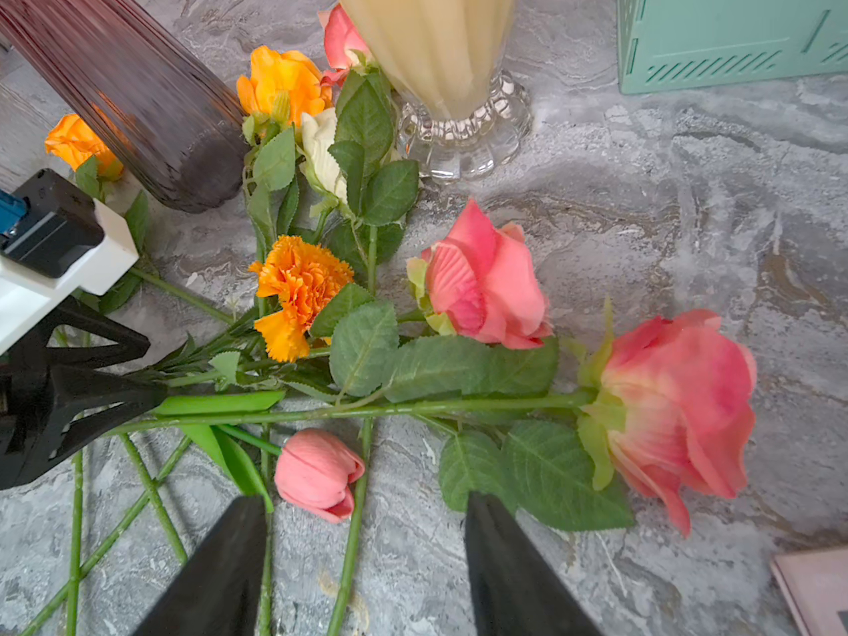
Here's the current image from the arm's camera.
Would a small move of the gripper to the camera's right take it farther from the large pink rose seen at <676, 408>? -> no
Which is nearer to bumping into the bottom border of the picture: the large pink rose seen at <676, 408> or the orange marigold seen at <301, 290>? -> the large pink rose
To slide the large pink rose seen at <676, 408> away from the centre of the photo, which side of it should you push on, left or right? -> left
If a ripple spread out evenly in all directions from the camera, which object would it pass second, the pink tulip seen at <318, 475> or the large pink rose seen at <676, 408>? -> the pink tulip
